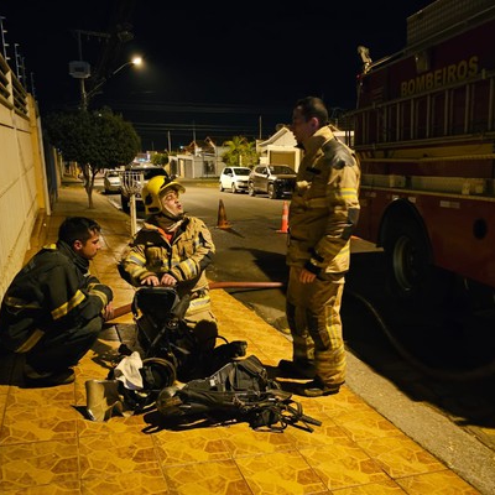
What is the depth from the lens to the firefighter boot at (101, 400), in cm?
298.2
